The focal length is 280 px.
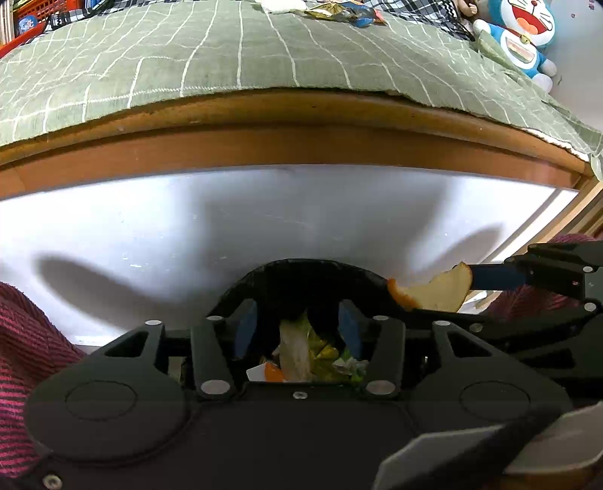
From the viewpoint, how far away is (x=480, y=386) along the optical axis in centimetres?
5.1

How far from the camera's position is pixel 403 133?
18.1cm

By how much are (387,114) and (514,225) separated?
0.44m

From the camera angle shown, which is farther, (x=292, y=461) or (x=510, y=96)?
(x=510, y=96)

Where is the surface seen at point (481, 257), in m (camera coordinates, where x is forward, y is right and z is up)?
(0.495, 0.378, -0.040)

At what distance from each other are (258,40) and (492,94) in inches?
8.68

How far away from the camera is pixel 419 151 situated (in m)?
0.20

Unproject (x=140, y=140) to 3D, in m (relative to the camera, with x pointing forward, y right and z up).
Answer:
(0.151, -0.101, 0.062)

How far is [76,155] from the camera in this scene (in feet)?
0.47

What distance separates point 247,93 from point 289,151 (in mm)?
61

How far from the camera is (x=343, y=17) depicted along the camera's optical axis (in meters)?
0.26

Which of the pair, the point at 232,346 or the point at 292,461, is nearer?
the point at 292,461

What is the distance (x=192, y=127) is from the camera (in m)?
0.15

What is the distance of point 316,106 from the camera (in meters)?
0.14

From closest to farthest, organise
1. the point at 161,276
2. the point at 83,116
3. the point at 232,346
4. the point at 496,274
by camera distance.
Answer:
the point at 232,346, the point at 83,116, the point at 496,274, the point at 161,276

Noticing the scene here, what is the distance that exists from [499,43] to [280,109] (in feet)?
1.89

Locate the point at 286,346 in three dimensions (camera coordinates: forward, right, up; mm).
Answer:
(364, -17, -147)

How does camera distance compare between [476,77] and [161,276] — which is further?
[161,276]

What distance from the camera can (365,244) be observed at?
0.35 metres

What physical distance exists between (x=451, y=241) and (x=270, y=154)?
1.122 feet

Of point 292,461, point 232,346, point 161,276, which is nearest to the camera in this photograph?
point 292,461

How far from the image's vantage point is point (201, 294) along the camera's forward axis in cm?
38.8

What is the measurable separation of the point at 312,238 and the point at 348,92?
19.5 centimetres
